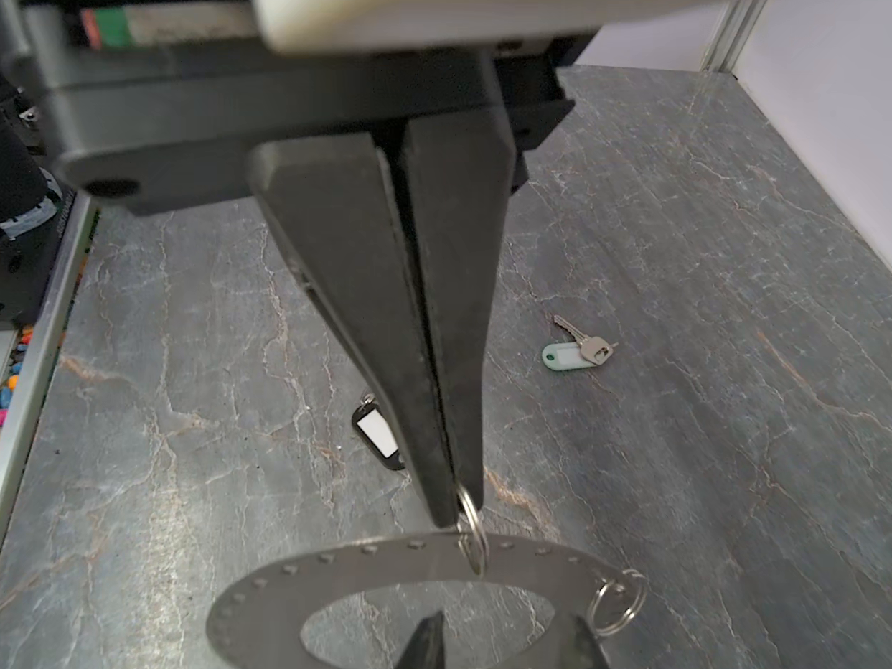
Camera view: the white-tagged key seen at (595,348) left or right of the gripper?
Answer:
Right.
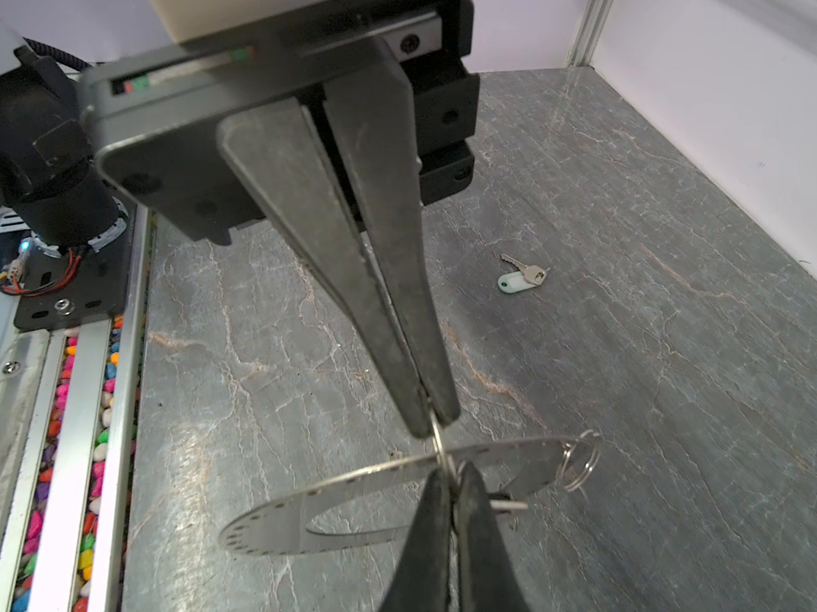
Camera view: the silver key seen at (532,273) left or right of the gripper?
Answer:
Right.
